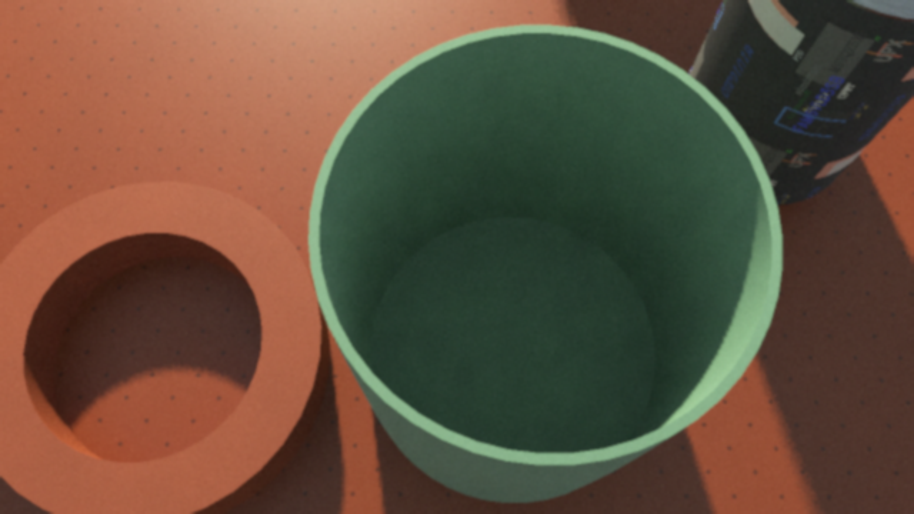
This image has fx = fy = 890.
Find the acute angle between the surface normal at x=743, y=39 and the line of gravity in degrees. 90°
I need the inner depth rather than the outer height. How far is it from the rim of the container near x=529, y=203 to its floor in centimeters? 11 cm
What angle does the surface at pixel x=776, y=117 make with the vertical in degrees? 0°
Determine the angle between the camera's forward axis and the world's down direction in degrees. 20°
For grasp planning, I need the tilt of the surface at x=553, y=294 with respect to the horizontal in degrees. 0°
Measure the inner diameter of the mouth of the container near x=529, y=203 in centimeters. 10 cm
